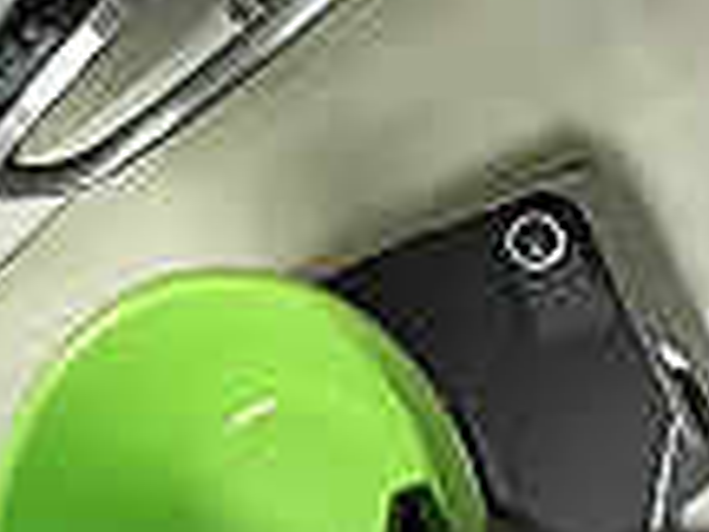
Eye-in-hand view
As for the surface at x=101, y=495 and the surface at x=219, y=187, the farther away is the surface at x=219, y=187.
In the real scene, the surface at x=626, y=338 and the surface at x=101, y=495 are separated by 495 millimeters, point to point.
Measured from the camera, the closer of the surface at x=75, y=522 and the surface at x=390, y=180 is the surface at x=75, y=522.
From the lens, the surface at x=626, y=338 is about 553 millimeters away.
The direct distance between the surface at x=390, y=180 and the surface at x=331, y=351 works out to 823 millimeters.
